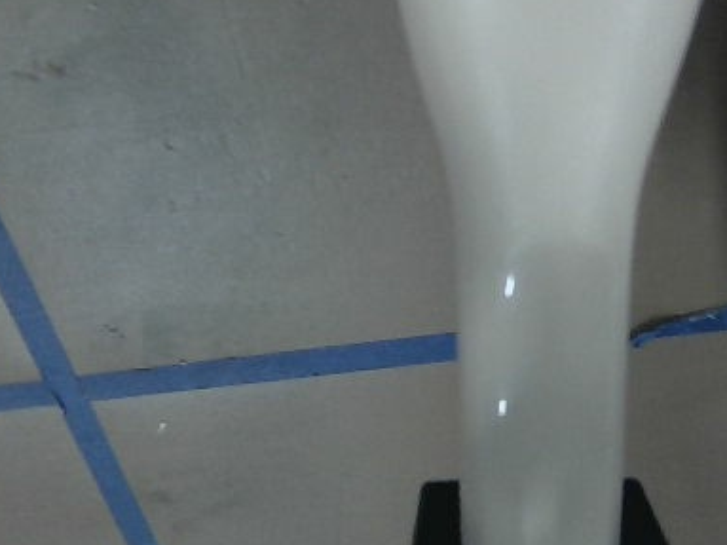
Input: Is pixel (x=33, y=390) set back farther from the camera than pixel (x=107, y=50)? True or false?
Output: true
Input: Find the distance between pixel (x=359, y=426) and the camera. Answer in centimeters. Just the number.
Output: 26.8
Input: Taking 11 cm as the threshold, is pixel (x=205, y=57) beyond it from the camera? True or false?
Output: true
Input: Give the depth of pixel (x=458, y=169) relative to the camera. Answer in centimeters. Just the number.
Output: 13.9
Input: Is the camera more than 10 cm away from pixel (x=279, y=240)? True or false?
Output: true
